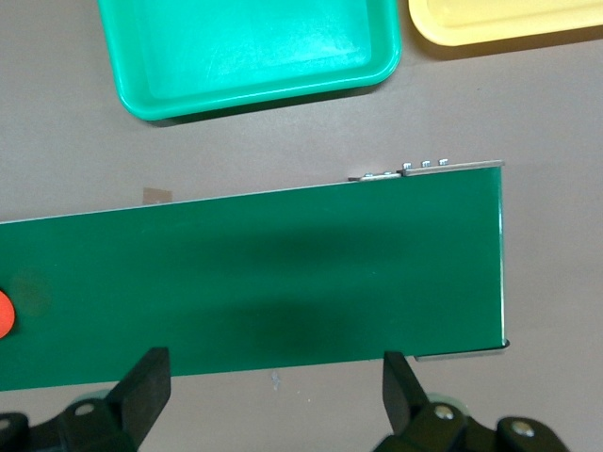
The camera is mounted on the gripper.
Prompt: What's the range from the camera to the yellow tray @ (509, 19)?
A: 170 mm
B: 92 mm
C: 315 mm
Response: C

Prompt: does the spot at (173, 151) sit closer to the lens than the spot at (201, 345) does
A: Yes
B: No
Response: B

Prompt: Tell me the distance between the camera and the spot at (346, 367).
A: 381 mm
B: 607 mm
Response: A

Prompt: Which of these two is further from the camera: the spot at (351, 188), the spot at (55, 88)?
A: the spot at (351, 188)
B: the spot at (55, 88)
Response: B

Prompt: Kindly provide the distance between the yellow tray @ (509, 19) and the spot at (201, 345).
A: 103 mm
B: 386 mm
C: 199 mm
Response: B

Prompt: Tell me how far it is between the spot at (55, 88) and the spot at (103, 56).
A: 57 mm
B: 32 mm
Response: A

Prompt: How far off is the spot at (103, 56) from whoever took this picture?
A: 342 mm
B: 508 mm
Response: A

